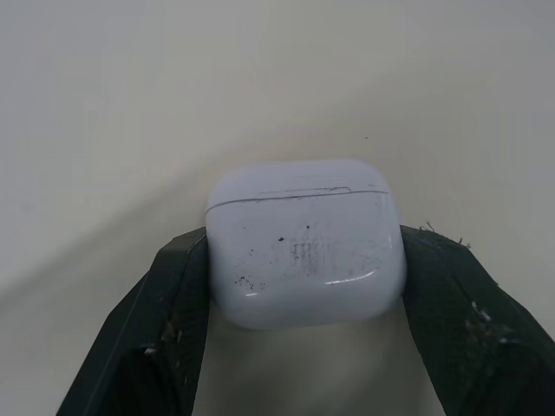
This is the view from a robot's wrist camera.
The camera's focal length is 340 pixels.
What's the camera's distance to the spot at x=208, y=172 (centimetres)?
10.7 centimeters
Please compute the straight-line distance between the spot at x=270, y=169 and the spot at x=346, y=401. Use centimetres.
6.4 centimeters
How far is the spot at x=101, y=219 from where the picture was taken (centimetres)?
10.2 centimeters
Now determine: the spot at x=270, y=169 or the spot at x=460, y=309, which is farther from the camera?
the spot at x=270, y=169
what is distance between the spot at x=238, y=187 and the spot at x=372, y=333
Use centimetres.
5.4 centimeters
Check: the spot at x=346, y=401 nearer than 5 centimeters to camera?
no
